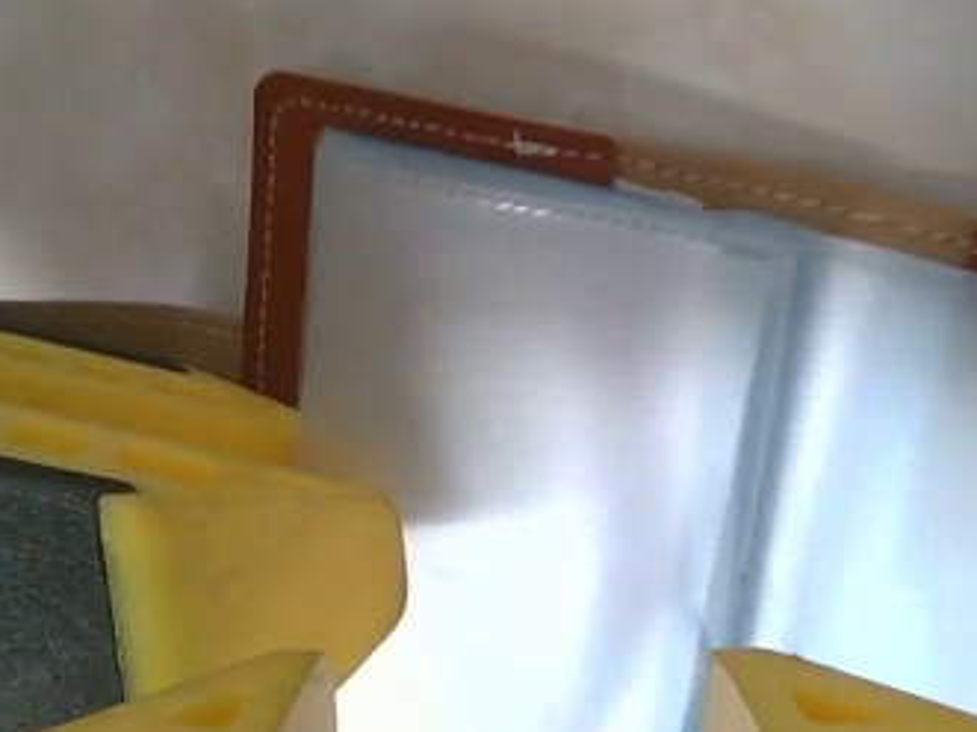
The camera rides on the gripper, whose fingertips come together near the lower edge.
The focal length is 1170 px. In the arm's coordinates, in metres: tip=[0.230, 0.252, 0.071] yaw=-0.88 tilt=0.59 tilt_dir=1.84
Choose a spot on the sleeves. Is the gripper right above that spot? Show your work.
Sleeves: at (541, 494)
Where the gripper would land: (760, 472)
Offset right in the image ≈ -0.028 m
Offset up in the image ≈ -0.007 m
Image right, in the arm's axes = (cos(yaw), sin(yaw)) = (cos(-0.88), sin(-0.88)) = (0.637, -0.771)
Image up, in the arm's axes = (-sin(yaw), cos(yaw)) = (0.771, 0.637)
Move = offset right × image right + offset up × image up = -0.028 × (0.637, -0.771) + (-0.007) × (0.771, 0.637) = (-0.023, 0.017) m
Goal = tip + move = (0.230, 0.252) + (-0.023, 0.017) = (0.207, 0.269) m
Length of the move = √((-0.023)² + 0.017²) = 0.029 m
Lined up (within 0.02 m)? 0.029 ≥ 0.02, so no
